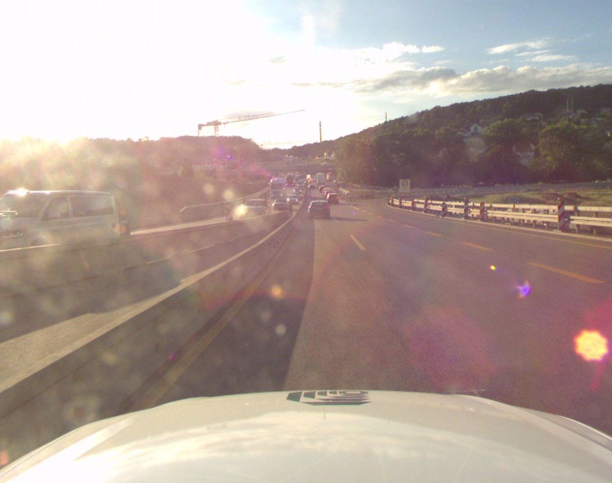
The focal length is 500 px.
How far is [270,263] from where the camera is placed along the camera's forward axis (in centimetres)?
1297

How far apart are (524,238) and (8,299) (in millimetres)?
16658

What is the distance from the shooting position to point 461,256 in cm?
1336

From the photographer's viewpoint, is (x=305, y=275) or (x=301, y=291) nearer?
(x=301, y=291)

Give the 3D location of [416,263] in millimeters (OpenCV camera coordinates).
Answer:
(2745, 515, 12274)

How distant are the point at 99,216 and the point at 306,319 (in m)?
10.6

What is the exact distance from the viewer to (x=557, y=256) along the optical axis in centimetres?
1279

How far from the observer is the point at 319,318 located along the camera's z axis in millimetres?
6676

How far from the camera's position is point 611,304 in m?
6.99

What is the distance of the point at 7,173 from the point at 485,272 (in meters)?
36.5

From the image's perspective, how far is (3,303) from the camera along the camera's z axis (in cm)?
821

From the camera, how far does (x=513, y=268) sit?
35.5 feet

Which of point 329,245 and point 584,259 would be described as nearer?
point 584,259

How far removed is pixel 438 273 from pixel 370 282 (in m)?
1.87

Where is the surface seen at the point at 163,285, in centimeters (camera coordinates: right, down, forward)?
(-274, 81, 979)

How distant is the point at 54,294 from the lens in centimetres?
916

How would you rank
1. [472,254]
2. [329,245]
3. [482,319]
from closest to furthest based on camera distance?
[482,319], [472,254], [329,245]

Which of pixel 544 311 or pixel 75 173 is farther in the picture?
pixel 75 173

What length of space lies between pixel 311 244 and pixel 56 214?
8422mm

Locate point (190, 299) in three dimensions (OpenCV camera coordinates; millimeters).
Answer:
(-1353, 660, 5967)

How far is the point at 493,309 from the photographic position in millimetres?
6938

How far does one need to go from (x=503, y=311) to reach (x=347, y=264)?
584 centimetres

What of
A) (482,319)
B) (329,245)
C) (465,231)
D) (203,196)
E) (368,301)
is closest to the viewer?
(482,319)
